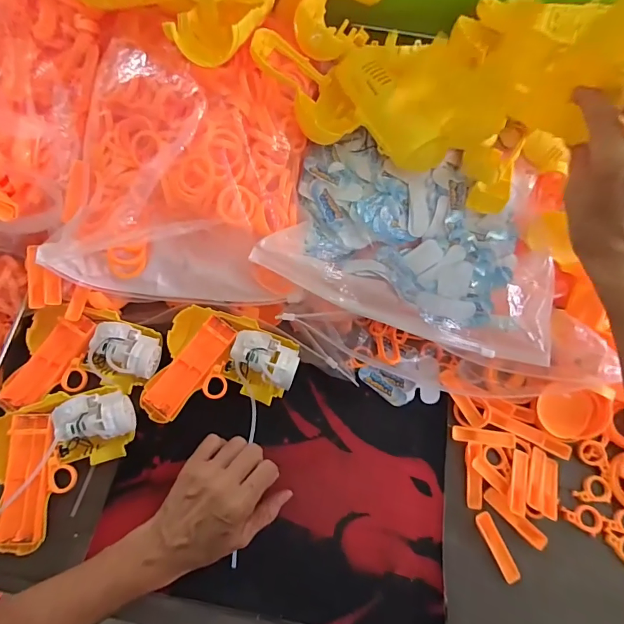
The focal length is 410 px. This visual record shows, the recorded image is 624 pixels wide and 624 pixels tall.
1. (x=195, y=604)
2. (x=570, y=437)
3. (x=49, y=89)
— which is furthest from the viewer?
(x=570, y=437)

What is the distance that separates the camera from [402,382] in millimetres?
444

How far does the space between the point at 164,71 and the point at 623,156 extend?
374mm

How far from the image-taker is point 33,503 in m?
0.343

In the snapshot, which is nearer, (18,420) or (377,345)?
(18,420)

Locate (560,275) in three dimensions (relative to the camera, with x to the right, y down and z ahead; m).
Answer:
(0.246, -0.036, 0.439)

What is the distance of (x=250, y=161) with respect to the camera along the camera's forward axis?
1.235 feet

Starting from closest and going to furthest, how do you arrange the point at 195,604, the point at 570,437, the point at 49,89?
the point at 195,604
the point at 49,89
the point at 570,437

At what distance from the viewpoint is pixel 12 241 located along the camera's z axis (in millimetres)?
381

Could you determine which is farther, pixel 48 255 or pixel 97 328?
pixel 97 328

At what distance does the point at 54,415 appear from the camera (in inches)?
14.20

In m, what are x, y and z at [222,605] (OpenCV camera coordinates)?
(-0.081, 0.261, 0.357)

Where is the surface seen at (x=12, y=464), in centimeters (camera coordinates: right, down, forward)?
(-27.2, 13.8, 34.9)

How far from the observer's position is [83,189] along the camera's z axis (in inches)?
15.08

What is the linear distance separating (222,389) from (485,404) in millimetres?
271

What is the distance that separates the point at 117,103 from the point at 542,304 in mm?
438

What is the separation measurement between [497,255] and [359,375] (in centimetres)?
17.9

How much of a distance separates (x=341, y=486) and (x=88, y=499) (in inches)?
9.60

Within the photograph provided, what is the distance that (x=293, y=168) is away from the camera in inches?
15.92

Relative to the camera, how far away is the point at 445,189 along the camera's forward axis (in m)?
0.422

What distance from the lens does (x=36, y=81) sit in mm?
382

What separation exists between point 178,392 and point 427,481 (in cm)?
26.2

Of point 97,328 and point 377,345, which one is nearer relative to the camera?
point 97,328
